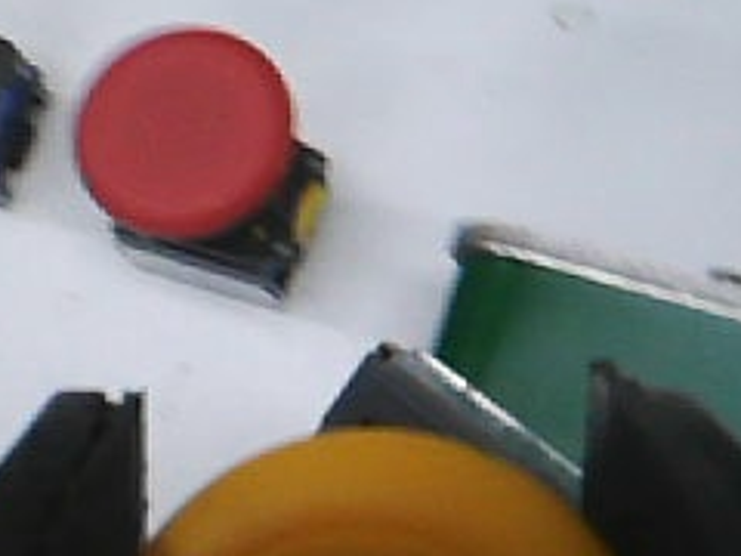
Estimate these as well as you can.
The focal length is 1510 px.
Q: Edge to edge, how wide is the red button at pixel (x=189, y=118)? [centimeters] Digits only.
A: 3.6
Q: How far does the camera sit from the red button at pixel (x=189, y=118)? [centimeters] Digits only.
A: 25.7
